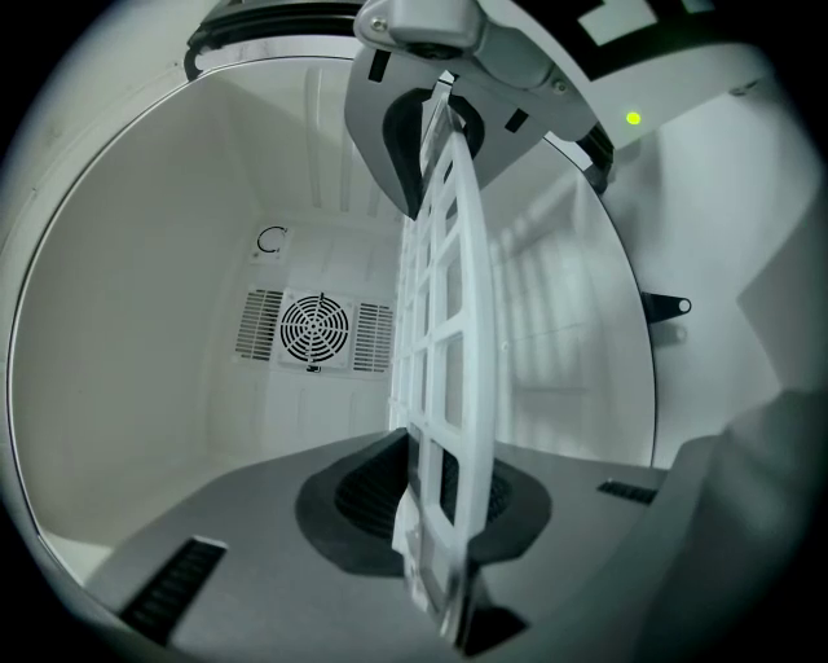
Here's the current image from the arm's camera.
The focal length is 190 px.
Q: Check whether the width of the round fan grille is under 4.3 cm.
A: No.
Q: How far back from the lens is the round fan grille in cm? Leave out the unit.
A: 21.6
